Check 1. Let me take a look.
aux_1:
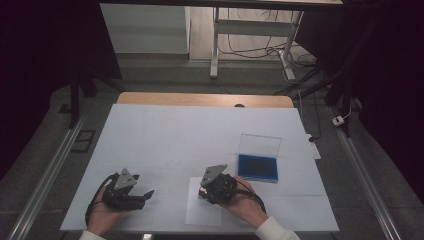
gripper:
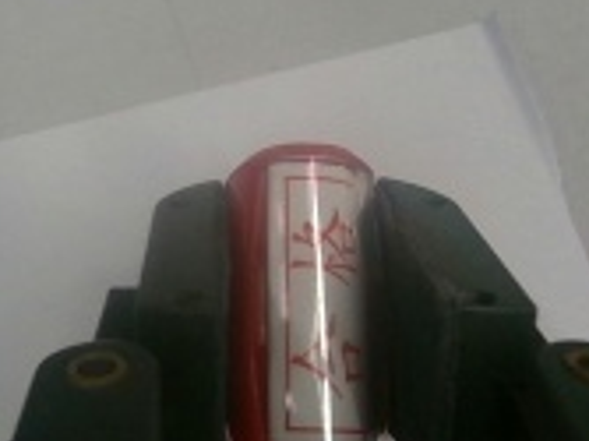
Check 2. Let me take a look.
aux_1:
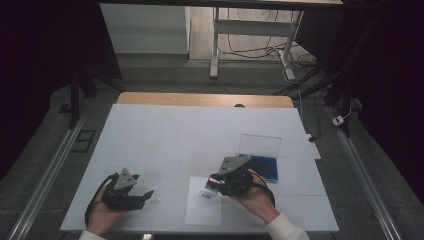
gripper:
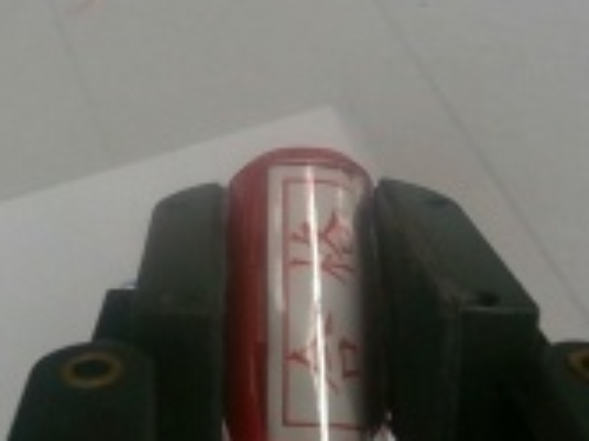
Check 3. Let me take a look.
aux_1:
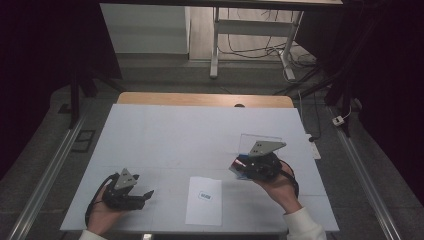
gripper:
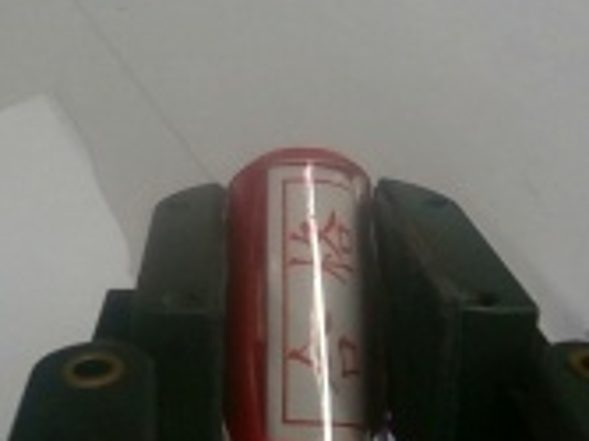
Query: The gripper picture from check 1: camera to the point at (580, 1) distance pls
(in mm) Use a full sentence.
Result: Along the camera's viewing axis, the point at (580, 1) is 172 millimeters out.
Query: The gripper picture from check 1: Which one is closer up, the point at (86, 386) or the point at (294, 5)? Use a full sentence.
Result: Of the point at (86, 386) and the point at (294, 5), nearest the camera position is the point at (86, 386).
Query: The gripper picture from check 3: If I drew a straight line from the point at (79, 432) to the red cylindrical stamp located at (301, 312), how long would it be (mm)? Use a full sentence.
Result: A string stretched from the point at (79, 432) to the red cylindrical stamp located at (301, 312) would measure 34 millimeters.
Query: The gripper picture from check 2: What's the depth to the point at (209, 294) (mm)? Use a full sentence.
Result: The point at (209, 294) has a depth from the camera of 79 millimeters.
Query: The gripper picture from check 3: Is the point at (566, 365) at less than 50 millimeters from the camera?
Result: no
